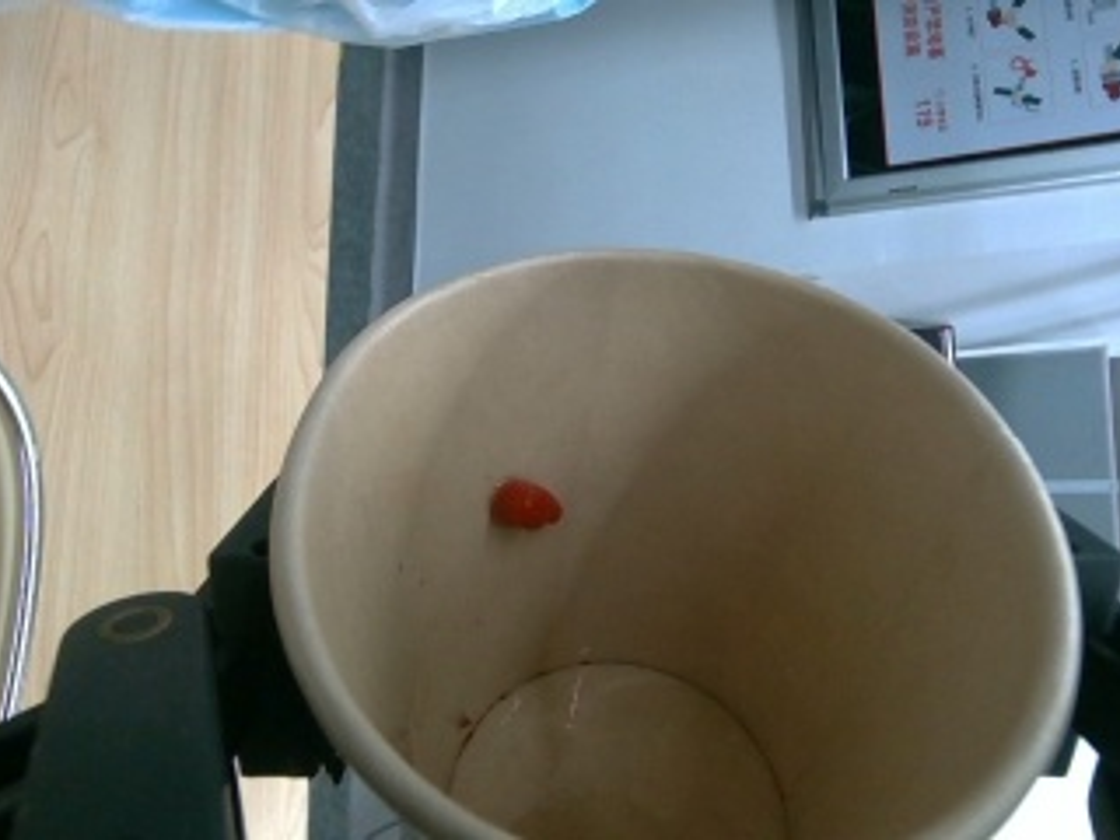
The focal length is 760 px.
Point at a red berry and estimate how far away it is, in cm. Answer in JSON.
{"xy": [523, 502], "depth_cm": 11.3}
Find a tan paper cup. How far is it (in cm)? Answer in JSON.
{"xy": [757, 656], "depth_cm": 12.3}
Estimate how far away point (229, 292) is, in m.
0.406
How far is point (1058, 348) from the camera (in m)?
1.859
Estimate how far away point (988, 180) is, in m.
1.294
